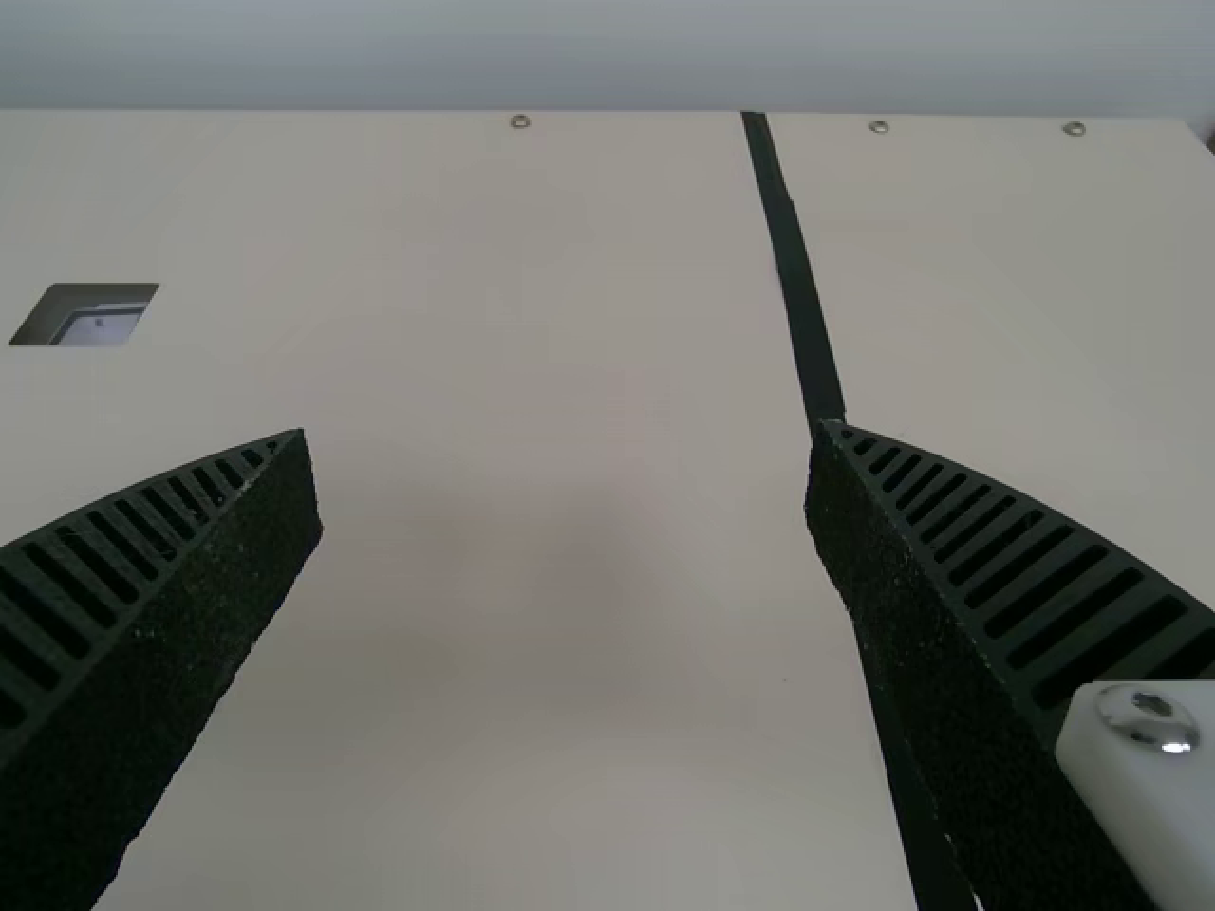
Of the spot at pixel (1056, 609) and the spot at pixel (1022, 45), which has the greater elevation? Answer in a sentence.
The spot at pixel (1056, 609) is higher.

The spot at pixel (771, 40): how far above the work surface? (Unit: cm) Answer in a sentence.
It's 2.9 cm up.

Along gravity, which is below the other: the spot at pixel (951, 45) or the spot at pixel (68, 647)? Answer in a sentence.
The spot at pixel (951, 45) is lower.

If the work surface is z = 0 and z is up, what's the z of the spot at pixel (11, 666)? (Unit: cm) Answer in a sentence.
Its height is 20.8 cm.

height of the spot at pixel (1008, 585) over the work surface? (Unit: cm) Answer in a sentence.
It's 20.5 cm up.

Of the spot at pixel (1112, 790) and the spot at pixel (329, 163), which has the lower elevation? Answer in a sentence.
The spot at pixel (329, 163) is lower.

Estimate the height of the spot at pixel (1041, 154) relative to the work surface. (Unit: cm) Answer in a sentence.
It's 0.0 cm up.

